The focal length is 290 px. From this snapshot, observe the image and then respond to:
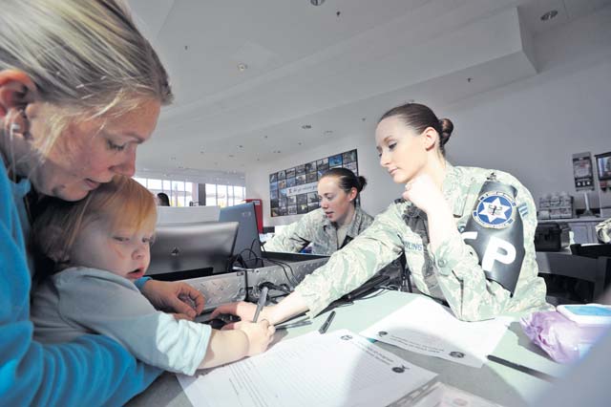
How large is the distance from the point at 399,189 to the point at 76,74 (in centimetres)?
545

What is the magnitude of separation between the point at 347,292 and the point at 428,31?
13.0 ft

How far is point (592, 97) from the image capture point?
3537 millimetres

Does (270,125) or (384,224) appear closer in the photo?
(384,224)

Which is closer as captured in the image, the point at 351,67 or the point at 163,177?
the point at 351,67

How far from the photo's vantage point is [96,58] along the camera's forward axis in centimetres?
42

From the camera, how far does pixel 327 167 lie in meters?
7.09

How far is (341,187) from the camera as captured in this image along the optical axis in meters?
2.30

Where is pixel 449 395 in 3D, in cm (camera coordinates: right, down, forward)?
(21, 28, 43)

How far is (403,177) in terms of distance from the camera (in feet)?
3.84

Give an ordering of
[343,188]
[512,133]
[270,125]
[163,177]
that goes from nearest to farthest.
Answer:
[343,188] → [512,133] → [270,125] → [163,177]

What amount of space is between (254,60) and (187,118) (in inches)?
90.9

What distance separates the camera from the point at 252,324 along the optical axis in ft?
2.07

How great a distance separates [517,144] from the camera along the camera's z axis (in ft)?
13.5

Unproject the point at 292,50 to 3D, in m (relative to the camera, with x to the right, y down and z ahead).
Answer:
(-0.18, -2.16, 4.13)

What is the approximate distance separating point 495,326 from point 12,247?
35.2 inches

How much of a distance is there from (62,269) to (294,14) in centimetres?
370

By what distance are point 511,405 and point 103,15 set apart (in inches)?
31.7

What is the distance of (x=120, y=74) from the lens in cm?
45

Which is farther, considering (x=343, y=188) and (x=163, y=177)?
(x=163, y=177)

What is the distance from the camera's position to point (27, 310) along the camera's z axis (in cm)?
36

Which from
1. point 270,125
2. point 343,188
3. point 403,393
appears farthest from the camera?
point 270,125

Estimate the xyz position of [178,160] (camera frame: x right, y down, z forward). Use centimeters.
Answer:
(-336, -115, 771)
